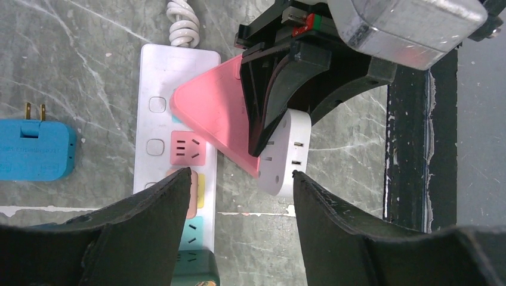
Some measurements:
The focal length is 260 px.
Question: Tell me which way, left or right, the TCP should go for the blue plug at (37, 141).
Answer: Left.

Question: how far ahead of the gripper tips is the blue plug at (37, 141) along its axis
Give it in centimeters.
Answer: 7.0 centimeters.

